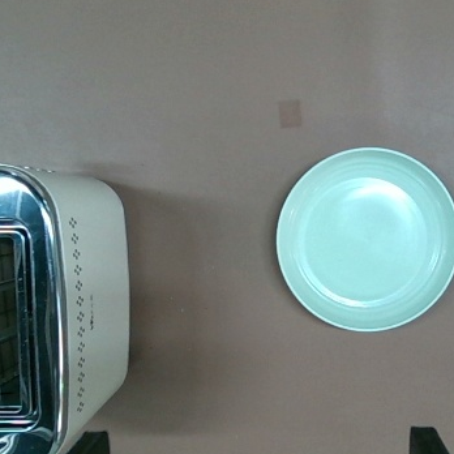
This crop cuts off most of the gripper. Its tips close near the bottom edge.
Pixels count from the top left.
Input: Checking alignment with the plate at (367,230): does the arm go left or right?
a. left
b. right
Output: b
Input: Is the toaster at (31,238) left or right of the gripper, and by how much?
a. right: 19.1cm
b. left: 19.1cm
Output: b
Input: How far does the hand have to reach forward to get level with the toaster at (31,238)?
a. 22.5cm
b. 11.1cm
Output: a
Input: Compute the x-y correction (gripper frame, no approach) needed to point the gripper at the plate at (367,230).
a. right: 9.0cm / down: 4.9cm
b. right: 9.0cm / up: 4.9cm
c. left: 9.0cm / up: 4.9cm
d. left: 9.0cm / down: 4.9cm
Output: b
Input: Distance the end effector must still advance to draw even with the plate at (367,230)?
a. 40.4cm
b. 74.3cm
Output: a
